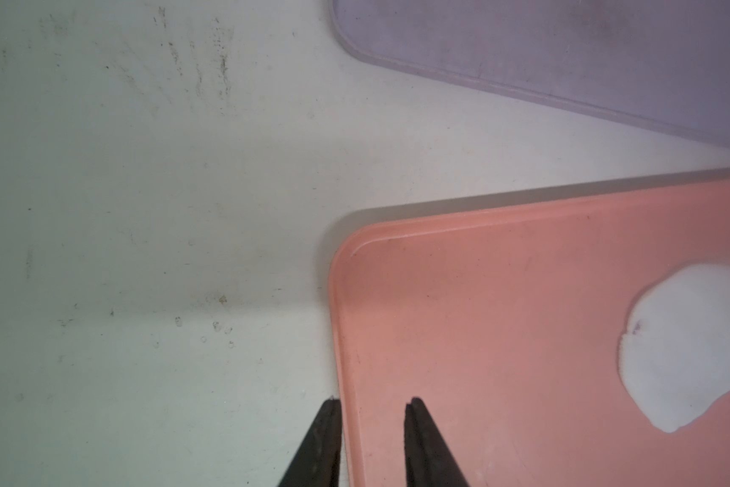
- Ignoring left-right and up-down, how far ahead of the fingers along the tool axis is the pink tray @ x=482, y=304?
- 3.7in.
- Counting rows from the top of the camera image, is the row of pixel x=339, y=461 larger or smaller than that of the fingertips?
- Larger.
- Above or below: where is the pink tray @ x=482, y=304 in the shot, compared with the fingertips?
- Above.
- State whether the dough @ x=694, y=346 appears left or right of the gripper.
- Right!
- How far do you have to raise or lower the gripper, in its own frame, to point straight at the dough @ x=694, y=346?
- Down by 2.3in.
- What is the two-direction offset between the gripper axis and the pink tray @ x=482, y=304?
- Right by 2.8in; down by 1.1in.
